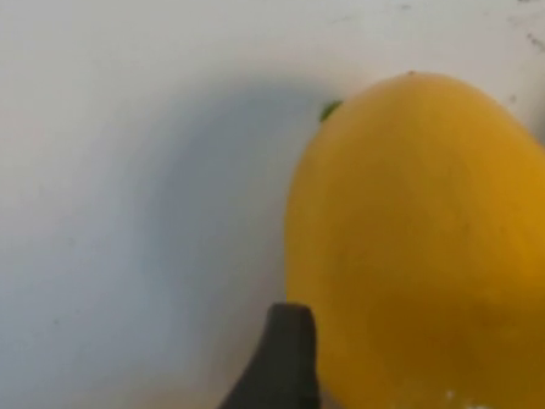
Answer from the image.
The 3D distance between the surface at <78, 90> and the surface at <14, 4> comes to 2.5 centimeters.
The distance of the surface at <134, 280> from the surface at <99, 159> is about 3.0 centimeters.
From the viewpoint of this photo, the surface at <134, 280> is 17.7 centimeters away.
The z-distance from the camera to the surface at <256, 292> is 18.3 centimeters.
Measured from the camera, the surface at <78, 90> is 17.5 centimeters away.
